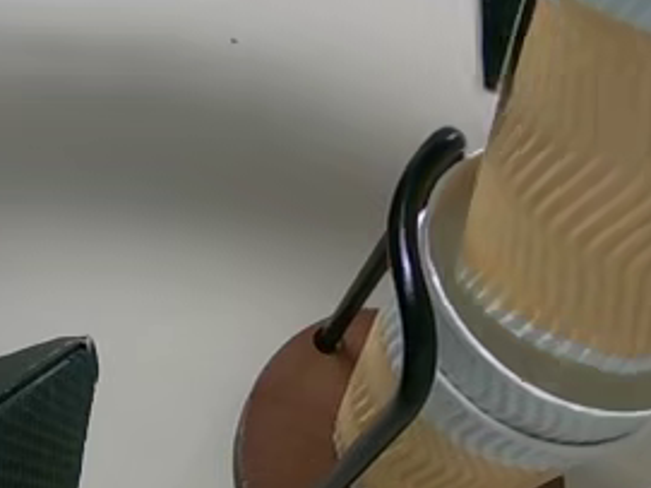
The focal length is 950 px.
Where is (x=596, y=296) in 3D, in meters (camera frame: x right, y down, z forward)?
(0.051, 0.010, 0.179)

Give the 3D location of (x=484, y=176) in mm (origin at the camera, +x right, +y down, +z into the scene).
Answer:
(32, -13, 190)

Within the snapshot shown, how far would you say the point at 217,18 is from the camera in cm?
37.8

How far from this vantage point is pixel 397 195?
0.631ft

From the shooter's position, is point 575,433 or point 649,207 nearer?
point 649,207

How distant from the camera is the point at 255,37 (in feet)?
1.241

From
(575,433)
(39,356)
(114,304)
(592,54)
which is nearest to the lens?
(39,356)

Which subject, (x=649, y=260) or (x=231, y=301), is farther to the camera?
(x=231, y=301)

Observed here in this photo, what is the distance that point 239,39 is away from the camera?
375 millimetres

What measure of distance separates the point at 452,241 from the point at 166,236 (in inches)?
5.59

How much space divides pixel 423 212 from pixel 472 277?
18 millimetres

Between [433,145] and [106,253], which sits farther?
[106,253]

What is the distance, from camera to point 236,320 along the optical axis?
312mm

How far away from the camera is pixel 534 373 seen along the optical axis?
0.193 meters

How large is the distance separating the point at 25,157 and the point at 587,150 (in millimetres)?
215

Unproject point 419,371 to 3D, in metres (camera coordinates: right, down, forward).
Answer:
(0.018, 0.025, 0.184)

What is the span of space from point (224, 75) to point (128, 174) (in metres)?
0.061

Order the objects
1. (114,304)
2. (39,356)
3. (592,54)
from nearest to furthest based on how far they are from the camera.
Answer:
(39,356) < (592,54) < (114,304)

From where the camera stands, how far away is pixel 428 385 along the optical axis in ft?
0.609

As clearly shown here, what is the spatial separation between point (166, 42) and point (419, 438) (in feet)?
0.675

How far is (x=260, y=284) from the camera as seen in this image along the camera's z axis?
0.322 metres

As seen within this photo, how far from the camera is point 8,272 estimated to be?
298 millimetres

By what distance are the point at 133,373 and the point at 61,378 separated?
20.6 centimetres
